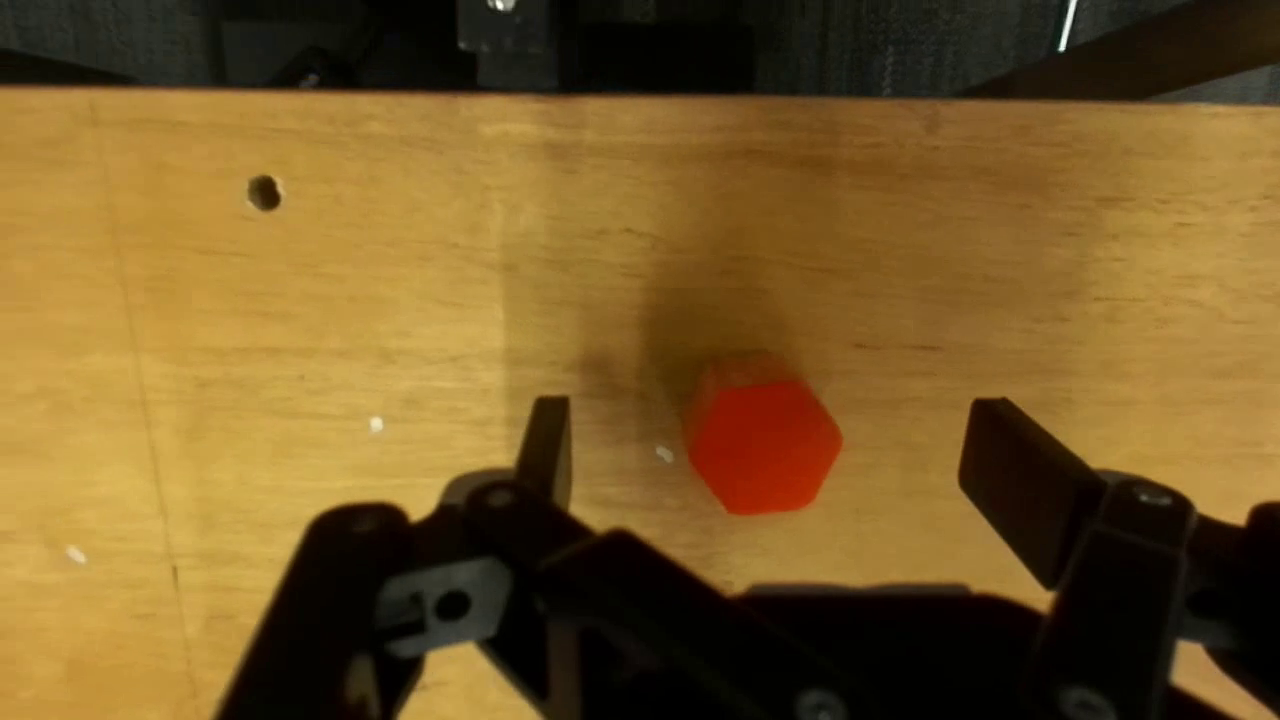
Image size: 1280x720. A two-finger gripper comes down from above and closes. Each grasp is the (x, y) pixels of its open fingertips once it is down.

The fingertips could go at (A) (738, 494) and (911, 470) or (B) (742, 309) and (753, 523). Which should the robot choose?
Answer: B

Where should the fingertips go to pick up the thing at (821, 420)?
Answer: [[657, 465], [848, 371]]

